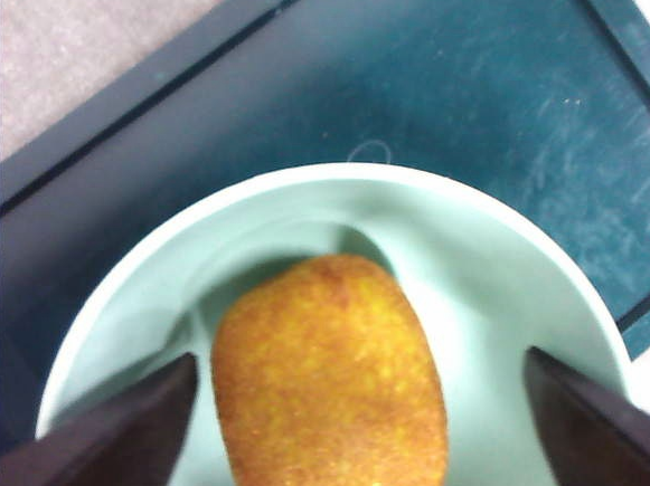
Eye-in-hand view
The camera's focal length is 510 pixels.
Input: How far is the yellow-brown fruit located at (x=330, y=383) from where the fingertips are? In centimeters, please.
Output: 1.5 cm
